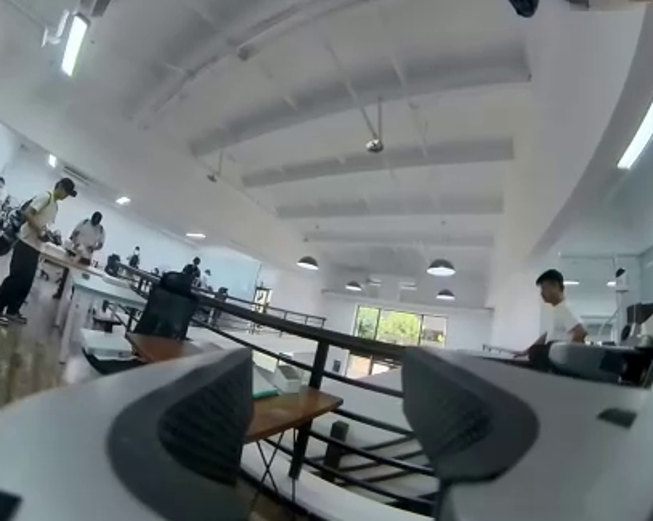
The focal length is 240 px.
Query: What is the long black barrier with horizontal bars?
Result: Railing
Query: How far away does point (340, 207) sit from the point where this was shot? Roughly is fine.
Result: Roughly 551 cm
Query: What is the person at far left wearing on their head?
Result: A dark cap
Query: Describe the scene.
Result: This is a wide, distorted view of a bright white indoor workspace with a beamed ceiling and hanging lamps. Several people stand around tables on the left, and one person in a white shirt is on the right. A black railing runs across the middle, with a window in the background.
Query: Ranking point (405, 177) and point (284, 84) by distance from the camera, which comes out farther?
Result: Point (405, 177)
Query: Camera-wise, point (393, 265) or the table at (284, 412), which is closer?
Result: The table at (284, 412)
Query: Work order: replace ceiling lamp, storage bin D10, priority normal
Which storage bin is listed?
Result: Bin D10
